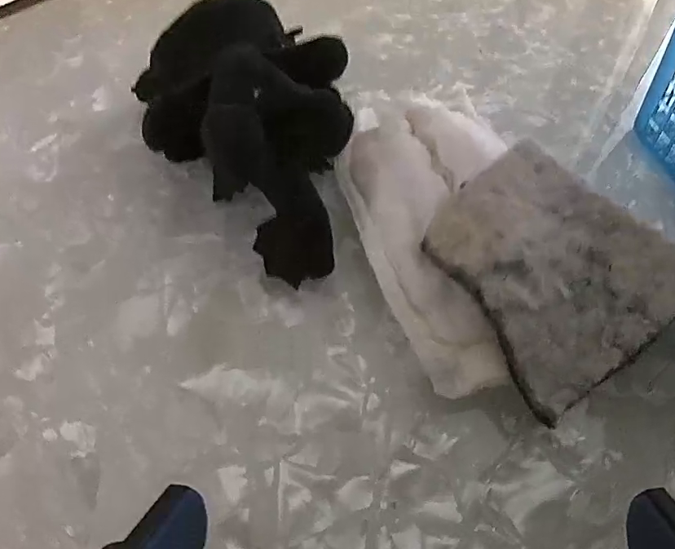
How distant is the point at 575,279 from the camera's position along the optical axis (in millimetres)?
171

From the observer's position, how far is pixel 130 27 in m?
0.31

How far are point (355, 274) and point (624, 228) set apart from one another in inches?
4.38

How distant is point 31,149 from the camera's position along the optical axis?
244 millimetres

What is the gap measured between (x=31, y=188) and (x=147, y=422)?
0.491 feet

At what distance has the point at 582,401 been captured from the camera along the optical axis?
0.18m

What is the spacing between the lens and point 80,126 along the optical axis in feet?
0.83

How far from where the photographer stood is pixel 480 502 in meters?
0.16

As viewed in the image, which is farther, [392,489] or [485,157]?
[485,157]

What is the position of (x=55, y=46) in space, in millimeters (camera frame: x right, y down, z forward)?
(-217, -176, 306)

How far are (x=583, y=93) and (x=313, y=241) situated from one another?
0.23 meters

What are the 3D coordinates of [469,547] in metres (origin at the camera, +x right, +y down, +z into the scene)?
(0.043, 0.092, 0.147)

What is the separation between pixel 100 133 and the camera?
0.25 metres

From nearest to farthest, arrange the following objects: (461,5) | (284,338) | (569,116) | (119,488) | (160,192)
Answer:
(119,488)
(284,338)
(160,192)
(569,116)
(461,5)

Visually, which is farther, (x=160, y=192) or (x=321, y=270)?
(x=160, y=192)

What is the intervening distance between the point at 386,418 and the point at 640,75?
34.1 centimetres

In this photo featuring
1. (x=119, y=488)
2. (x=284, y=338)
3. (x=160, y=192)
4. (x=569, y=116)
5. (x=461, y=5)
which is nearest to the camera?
(x=119, y=488)

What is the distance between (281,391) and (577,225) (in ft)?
0.43

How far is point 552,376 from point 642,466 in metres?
0.06

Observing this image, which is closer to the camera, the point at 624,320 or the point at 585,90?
the point at 624,320

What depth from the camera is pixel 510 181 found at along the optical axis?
0.18 meters

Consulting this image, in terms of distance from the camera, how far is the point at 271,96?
190 millimetres

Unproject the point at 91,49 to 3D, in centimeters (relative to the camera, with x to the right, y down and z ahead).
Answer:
(-17.7, -16.2, 29.9)
